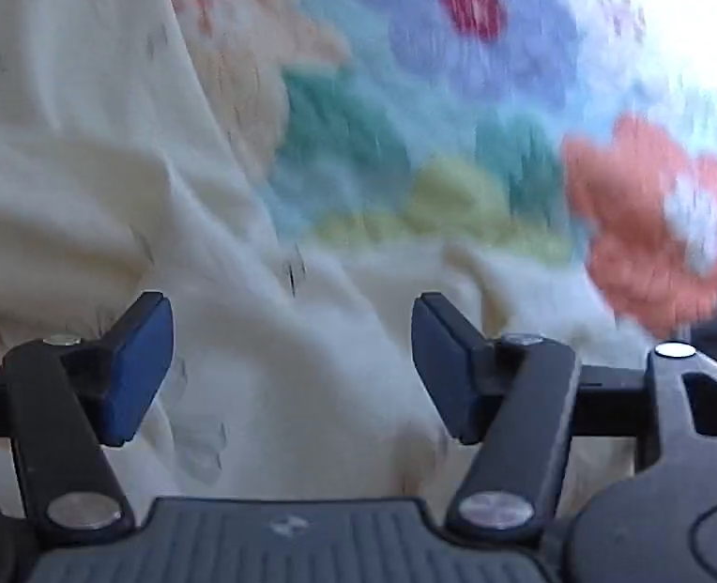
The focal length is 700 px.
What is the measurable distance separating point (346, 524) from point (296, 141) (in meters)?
0.247

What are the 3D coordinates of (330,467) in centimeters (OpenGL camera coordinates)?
(-0.8, -6.0, -23.3)

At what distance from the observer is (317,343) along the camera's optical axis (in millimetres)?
240

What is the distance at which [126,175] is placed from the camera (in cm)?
23.8

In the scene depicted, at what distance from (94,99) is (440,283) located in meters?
0.156

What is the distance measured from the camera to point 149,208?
0.781 feet

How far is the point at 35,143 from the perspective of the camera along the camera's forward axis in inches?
8.83

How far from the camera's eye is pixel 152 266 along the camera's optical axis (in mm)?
231

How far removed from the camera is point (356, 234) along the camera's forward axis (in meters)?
0.290

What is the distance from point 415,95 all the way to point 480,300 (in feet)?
0.373

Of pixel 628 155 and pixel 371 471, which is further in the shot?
pixel 628 155

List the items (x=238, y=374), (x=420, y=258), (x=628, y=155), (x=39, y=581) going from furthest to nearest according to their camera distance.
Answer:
(x=628, y=155) → (x=420, y=258) → (x=238, y=374) → (x=39, y=581)

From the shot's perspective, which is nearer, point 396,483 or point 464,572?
point 464,572

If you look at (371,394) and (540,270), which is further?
(540,270)

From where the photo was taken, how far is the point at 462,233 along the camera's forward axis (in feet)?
1.012

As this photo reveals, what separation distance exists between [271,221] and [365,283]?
4.5cm

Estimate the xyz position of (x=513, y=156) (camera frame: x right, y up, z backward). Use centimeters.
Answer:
(7.6, 6.3, -32.9)

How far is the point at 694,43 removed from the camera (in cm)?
48.4

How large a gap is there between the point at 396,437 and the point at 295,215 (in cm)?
10.0

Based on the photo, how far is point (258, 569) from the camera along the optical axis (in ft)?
0.193

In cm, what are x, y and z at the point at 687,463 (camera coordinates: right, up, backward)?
(3.6, -2.1, -7.1)

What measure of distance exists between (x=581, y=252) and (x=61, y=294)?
0.792 ft

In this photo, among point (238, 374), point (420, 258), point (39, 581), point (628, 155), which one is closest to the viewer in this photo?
point (39, 581)
